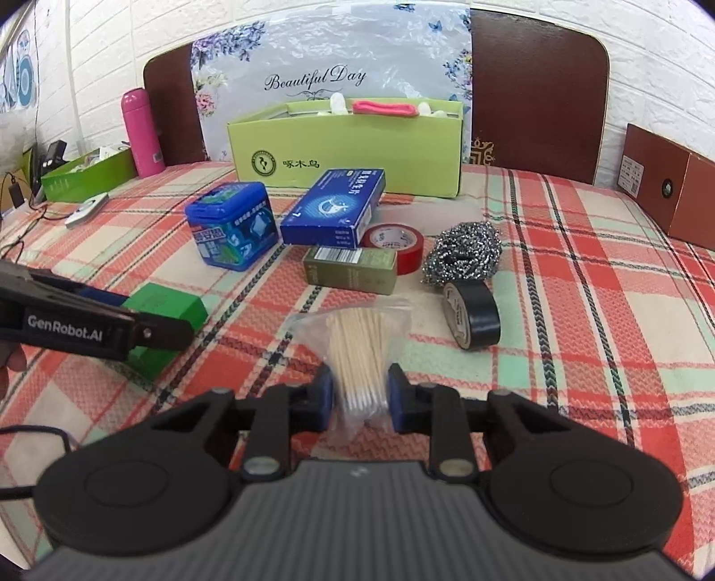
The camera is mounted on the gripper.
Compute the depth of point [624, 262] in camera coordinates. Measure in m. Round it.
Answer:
That's 0.24 m.
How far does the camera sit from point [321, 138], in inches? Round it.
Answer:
Estimated at 13 in.
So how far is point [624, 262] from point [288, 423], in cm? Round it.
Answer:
About 32 cm.
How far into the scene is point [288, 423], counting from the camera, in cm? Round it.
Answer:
Maybe 7 cm.
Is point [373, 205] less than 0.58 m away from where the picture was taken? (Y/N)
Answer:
Y
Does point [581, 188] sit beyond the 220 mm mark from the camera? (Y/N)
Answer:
Y
